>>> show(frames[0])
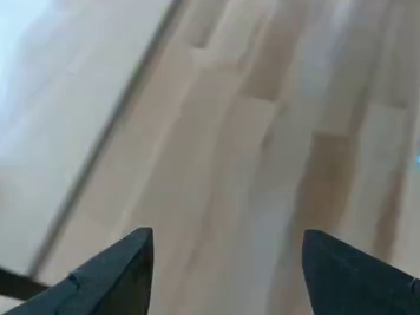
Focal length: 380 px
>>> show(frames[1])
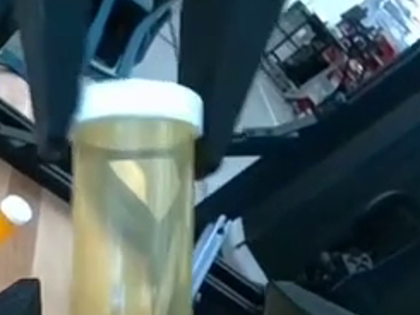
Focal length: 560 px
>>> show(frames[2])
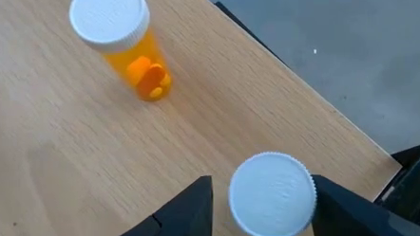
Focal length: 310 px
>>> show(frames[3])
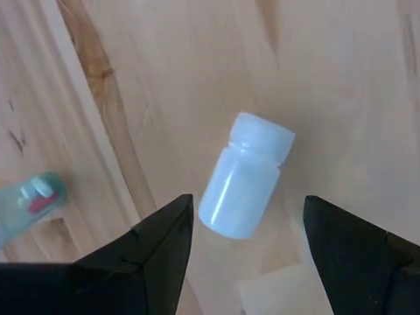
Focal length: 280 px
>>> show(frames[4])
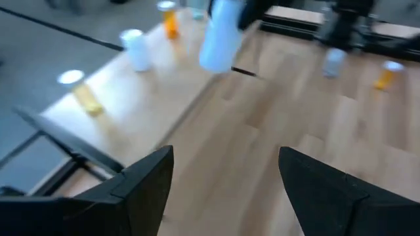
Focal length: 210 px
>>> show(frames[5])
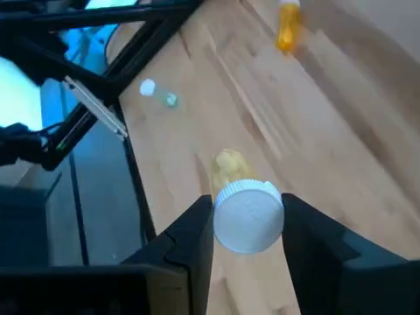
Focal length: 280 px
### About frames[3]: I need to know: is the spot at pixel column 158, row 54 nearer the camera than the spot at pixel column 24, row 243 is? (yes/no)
yes

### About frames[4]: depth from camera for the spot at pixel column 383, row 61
21.9 inches

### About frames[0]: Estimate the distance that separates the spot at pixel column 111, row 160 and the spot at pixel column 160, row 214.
3.0 inches

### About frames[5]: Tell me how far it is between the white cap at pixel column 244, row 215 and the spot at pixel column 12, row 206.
106.2 inches

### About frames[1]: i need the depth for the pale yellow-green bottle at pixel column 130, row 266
3.8 inches

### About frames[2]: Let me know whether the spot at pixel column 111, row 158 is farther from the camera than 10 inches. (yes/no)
no

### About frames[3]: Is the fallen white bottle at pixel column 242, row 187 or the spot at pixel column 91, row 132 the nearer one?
the fallen white bottle at pixel column 242, row 187

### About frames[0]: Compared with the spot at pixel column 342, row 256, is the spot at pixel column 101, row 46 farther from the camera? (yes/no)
yes

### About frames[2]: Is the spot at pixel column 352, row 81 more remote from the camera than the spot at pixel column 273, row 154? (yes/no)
yes

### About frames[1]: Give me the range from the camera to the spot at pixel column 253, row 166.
25.8 inches

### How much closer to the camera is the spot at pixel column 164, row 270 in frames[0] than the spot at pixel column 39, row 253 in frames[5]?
74.5 inches

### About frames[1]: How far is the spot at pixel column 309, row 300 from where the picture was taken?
3.9 inches

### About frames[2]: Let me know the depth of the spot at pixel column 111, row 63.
5.0 inches

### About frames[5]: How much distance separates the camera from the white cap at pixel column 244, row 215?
4.0 inches

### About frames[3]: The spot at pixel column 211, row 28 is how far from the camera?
6.3 inches

